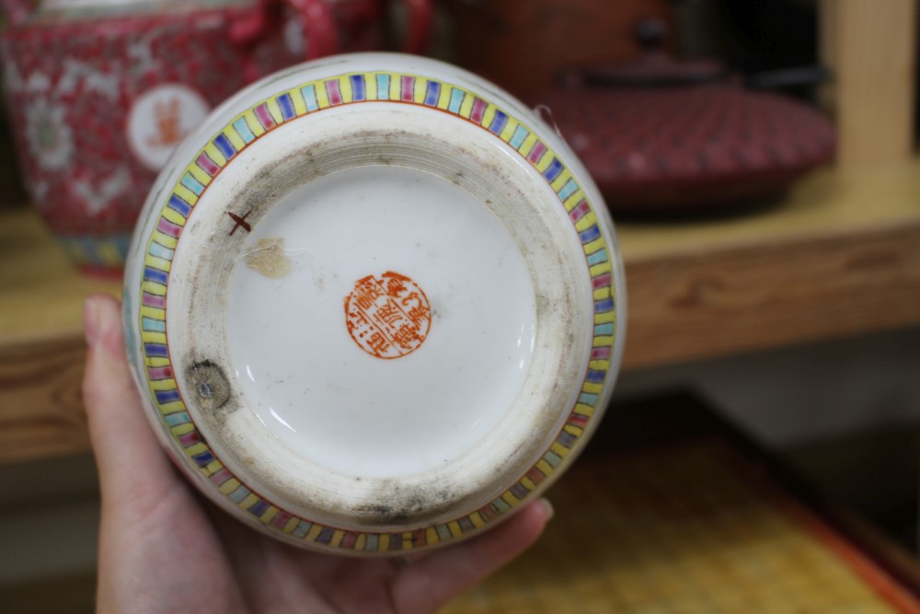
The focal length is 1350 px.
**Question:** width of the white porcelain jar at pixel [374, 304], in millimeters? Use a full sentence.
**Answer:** Edge to edge, the white porcelain jar at pixel [374, 304] spans 138 mm.

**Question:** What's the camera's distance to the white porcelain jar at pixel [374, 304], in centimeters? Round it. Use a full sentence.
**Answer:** The white porcelain jar at pixel [374, 304] has a depth from the camera of 37 cm.

